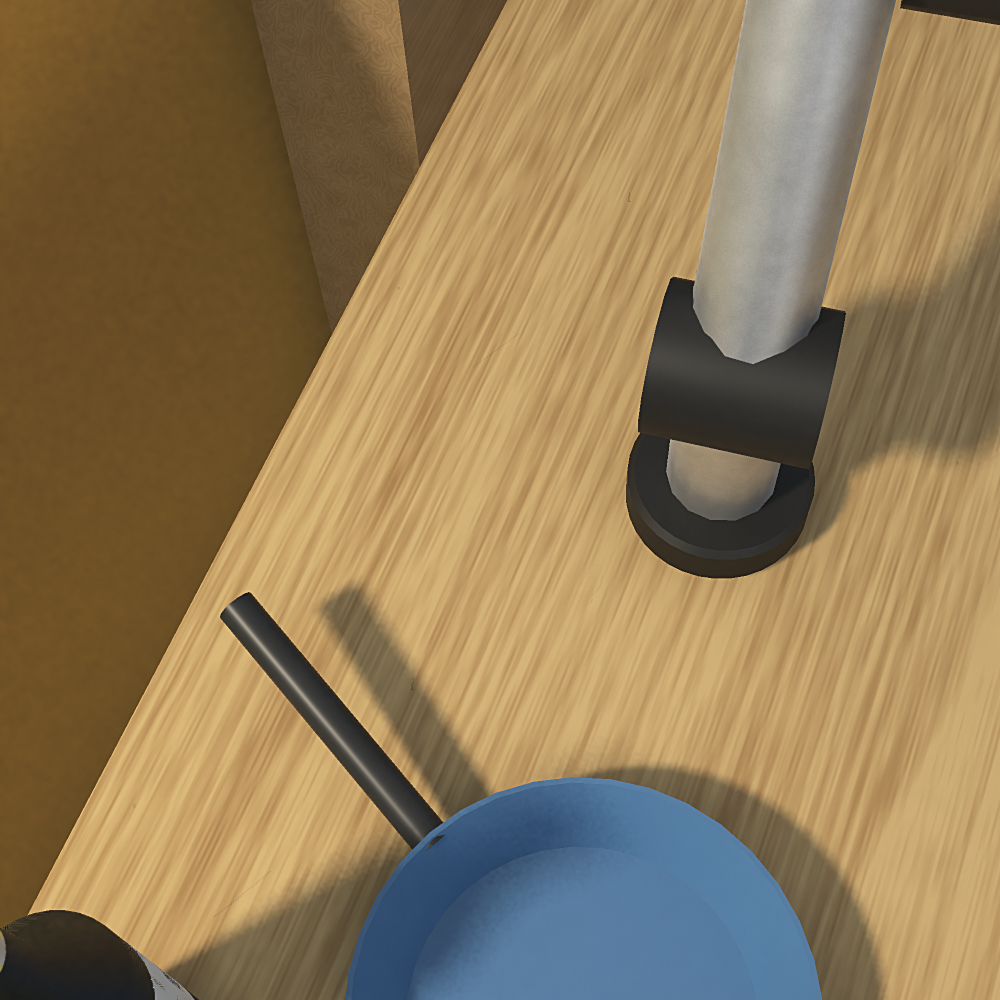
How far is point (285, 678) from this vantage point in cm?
83.8

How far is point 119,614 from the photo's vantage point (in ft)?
4.418

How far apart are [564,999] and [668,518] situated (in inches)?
10.91

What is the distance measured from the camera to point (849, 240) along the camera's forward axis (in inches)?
40.79

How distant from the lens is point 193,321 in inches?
51.11

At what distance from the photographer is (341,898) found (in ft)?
2.784

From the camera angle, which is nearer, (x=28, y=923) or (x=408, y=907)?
(x=28, y=923)

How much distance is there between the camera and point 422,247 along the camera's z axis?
1.046 metres

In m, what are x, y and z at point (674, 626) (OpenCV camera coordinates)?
(0.103, 0.075, 0.914)

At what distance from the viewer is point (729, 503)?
2.908 feet

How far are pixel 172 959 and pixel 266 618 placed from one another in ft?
0.626

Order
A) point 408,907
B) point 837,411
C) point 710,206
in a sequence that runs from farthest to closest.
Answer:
point 837,411 → point 408,907 → point 710,206

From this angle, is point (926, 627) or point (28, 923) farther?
point (926, 627)

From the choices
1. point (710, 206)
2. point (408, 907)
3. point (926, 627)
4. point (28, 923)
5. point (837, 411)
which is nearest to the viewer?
point (28, 923)

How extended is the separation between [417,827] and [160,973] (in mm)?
157

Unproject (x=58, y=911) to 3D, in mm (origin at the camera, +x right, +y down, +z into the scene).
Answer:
(-190, 177, 662)

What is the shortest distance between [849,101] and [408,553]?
15.30 inches

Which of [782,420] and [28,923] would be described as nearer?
[28,923]

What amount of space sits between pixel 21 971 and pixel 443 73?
904 millimetres

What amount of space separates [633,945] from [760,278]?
0.359 metres

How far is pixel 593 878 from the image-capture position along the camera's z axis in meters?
0.843

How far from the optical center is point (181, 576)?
1.453m

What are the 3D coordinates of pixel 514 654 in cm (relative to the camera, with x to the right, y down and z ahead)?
(0.9, 9.1, 91.0)
